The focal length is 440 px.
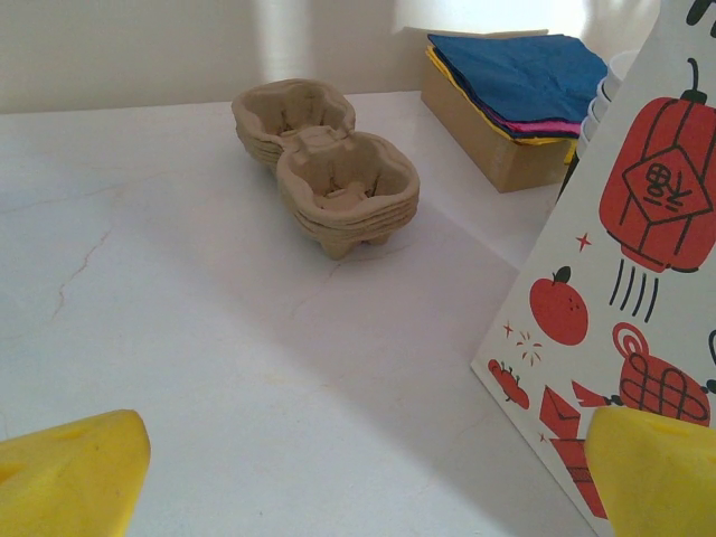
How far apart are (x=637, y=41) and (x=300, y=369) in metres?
0.691

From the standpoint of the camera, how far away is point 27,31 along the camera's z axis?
18.81 inches

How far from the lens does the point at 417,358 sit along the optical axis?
323mm

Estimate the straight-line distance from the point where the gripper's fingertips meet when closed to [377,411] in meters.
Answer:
0.211

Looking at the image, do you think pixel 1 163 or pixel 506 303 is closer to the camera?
pixel 506 303

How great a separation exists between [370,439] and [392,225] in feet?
0.520

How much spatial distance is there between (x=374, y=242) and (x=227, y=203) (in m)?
0.150

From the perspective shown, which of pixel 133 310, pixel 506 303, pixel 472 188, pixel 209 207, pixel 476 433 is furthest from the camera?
pixel 472 188

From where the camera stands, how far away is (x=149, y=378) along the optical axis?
0.302 meters

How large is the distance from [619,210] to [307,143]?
265 millimetres

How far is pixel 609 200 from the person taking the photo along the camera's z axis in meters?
0.176

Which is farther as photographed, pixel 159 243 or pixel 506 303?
pixel 159 243

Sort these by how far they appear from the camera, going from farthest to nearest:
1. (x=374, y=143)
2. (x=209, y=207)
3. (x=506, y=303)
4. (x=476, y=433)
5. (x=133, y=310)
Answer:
(x=209, y=207) > (x=374, y=143) > (x=133, y=310) > (x=476, y=433) > (x=506, y=303)

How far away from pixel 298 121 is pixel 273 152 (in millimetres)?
86

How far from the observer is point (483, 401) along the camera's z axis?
0.994 feet

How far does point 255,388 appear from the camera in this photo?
30.2 cm

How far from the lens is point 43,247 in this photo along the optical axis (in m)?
0.377

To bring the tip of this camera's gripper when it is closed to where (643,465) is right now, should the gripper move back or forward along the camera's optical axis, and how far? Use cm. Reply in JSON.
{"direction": "back", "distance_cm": 1.7}

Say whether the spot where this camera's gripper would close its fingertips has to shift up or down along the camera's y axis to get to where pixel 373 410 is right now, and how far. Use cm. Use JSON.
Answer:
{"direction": "down", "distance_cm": 6.1}

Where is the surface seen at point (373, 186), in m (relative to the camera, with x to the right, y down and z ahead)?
(0.013, -0.072, 0.390)

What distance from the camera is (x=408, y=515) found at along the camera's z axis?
0.834ft

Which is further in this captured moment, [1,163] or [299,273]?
[1,163]

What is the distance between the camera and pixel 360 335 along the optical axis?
33.4cm

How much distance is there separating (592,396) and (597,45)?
2.020 ft

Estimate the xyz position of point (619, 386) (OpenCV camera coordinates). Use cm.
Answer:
(11.7, 5.3, 19.6)

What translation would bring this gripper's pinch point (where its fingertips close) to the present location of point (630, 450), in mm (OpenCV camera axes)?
(48, -2, -14)

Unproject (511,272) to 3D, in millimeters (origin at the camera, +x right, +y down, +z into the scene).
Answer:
(134, 4, 383)
